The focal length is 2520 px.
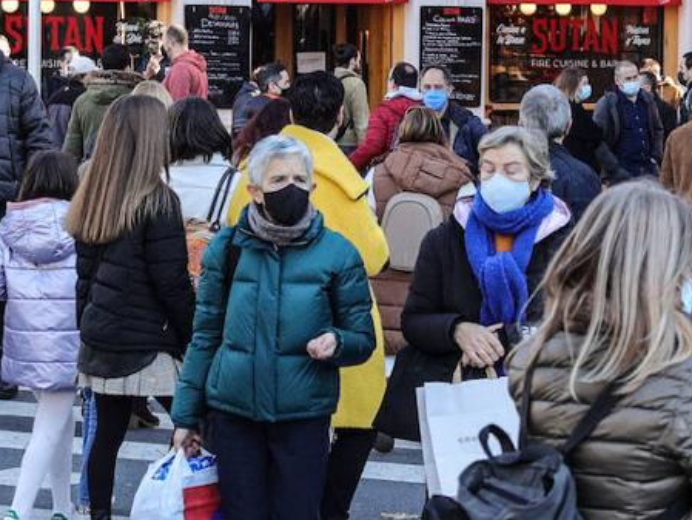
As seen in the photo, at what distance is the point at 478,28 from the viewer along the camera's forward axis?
3169 centimetres

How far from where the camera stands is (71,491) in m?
11.3

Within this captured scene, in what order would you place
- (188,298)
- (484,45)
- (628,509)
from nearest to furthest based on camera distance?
(628,509)
(188,298)
(484,45)

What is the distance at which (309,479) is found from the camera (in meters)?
8.00

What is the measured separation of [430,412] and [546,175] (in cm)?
237

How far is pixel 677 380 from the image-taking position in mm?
4775

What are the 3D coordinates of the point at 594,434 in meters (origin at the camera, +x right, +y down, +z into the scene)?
(0.47, 0.33, 4.77)

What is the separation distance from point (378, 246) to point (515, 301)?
2.86ft

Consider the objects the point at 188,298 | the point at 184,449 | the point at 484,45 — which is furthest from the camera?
the point at 484,45

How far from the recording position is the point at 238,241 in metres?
8.09

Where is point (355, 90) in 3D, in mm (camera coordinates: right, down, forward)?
(75, -1405, 20955)

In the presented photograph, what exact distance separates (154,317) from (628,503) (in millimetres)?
5000

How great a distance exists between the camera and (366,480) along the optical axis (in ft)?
39.9

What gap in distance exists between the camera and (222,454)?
26.1ft

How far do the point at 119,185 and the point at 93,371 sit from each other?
2.40 ft

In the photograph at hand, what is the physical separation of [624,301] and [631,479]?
338 millimetres

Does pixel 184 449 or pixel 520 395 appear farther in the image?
pixel 184 449

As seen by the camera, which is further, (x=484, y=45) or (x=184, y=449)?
(x=484, y=45)

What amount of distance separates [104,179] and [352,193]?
0.94 m

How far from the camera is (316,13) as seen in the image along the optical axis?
104 feet

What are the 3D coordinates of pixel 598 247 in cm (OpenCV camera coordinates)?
(49, -2, 489)

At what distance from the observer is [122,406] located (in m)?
9.79

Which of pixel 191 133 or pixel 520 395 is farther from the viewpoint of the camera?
pixel 191 133
